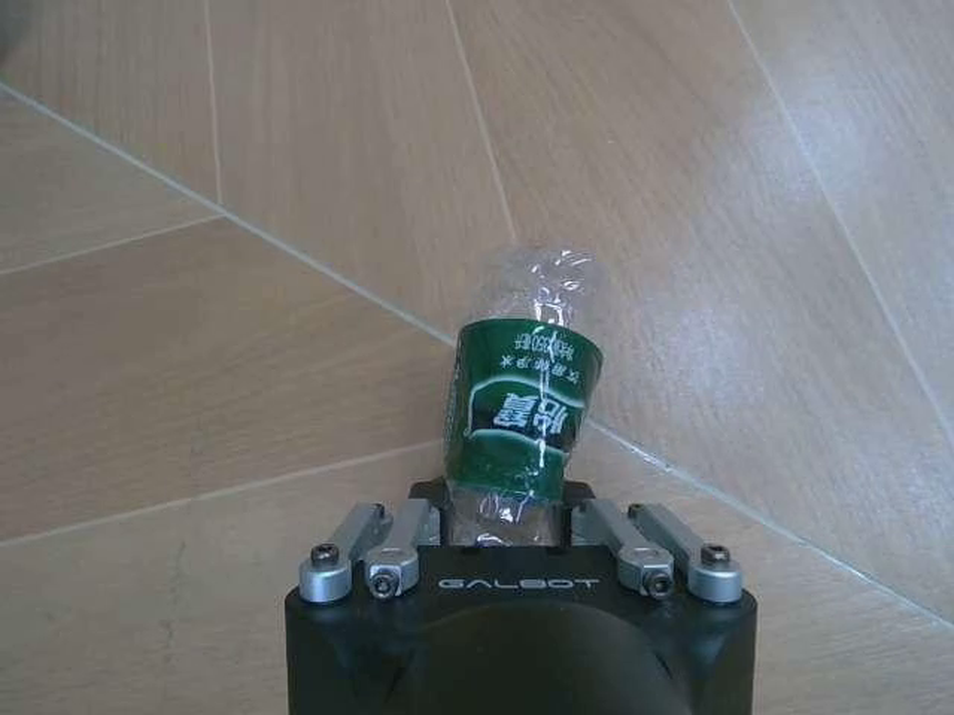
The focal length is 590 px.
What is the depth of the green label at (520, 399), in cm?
17.1
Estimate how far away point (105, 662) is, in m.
0.235
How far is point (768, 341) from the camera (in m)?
0.246
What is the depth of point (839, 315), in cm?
24.6
